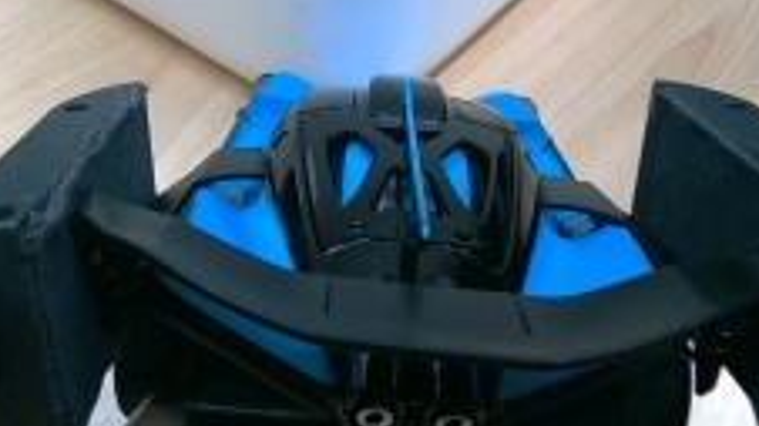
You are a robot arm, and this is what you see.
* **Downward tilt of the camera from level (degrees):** 53
